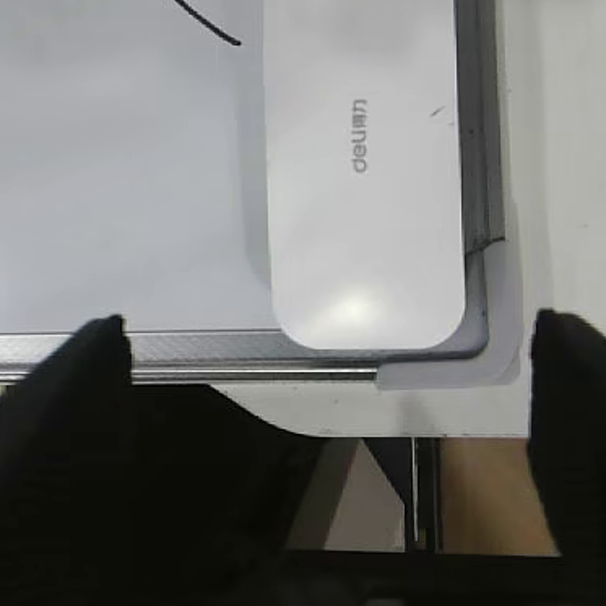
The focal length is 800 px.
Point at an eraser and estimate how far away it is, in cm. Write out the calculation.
Location: (367, 190)
Opposite edges: (265, 147), (458, 141)
Size in pixels = sqrt((458 - 265)^2 + (147 - 141)^2) = 193 px
Real size: about 5.9 cm
Distance = focal length * real size / size in pixels = 800 * 5.9 / 193 = 24.5 cm
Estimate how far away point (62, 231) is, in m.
0.29
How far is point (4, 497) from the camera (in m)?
0.08
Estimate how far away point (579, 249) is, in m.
0.27
